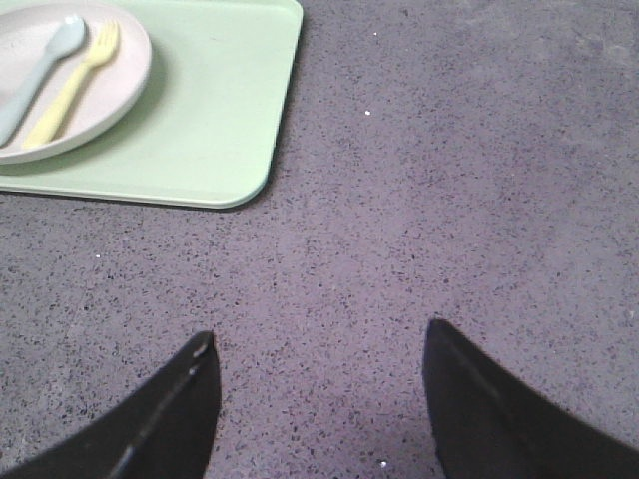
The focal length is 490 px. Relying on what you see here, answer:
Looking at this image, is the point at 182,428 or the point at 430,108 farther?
the point at 430,108

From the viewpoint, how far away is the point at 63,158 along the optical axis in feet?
1.269

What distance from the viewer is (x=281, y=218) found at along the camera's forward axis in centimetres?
35.4

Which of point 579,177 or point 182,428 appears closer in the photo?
point 182,428

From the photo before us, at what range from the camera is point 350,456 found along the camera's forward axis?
0.869 feet

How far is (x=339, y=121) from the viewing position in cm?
41.0

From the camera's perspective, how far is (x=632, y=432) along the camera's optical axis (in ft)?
0.885

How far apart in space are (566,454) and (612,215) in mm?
341

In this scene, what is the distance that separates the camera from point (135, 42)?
1.483 feet

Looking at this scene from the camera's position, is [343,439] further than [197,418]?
Yes

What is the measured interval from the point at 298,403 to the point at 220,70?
0.994ft

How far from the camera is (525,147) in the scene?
1.279 ft

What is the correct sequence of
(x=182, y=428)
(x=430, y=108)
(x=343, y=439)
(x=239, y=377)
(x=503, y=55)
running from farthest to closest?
(x=503, y=55), (x=430, y=108), (x=239, y=377), (x=343, y=439), (x=182, y=428)

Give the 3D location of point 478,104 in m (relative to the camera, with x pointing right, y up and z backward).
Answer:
(0.137, 0.105, -0.418)

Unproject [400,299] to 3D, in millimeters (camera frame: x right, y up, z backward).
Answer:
(54, -46, -316)

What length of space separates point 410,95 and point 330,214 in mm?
145

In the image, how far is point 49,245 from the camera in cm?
34.3

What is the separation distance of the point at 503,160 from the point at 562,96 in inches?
3.79

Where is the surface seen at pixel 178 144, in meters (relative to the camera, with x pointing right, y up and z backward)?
(-0.111, 0.067, -0.395)

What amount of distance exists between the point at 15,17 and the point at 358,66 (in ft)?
1.053

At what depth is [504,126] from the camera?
40.3cm

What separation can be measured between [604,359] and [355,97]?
27.0cm

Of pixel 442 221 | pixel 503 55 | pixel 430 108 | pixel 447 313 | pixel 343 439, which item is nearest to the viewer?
pixel 343 439
